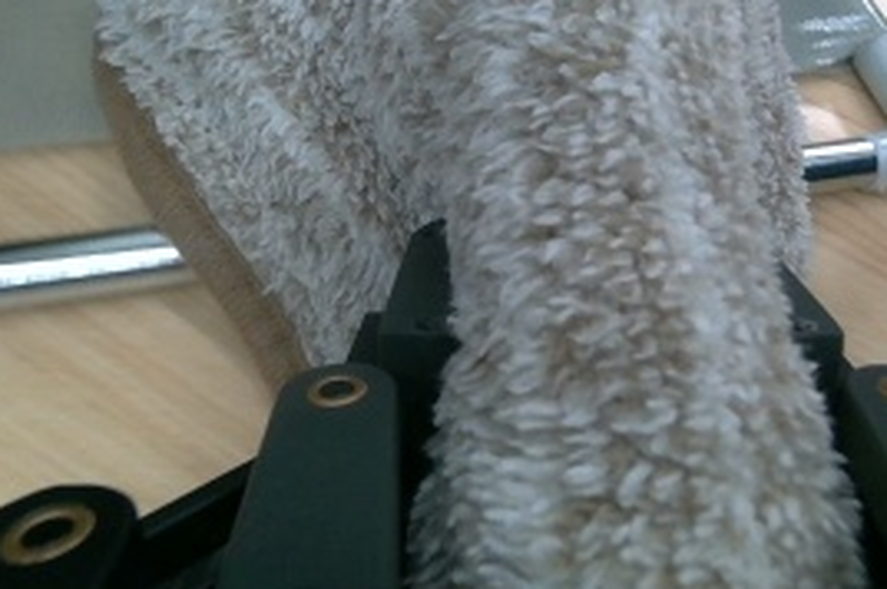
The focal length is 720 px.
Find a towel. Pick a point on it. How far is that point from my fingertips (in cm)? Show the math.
Where the fingertips would meet: pixel (578, 279), depth ≈ 11.2 cm
Towel: pixel (551, 90), depth ≈ 8.0 cm
Forward = object depth − fingertip depth = 8.0 − 11.2 = -3.2 cm
Right of the fingertips ≈ -0.6 cm
Down from the fingertips ≈ -2.3 cm
Distance = √(forward² + right² + down²) = √((-3.2)² + (-0.6)² + (-2.3)²) = 4.0 cm
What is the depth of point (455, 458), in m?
0.068
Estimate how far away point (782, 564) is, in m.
0.060
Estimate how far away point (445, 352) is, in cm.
7.5
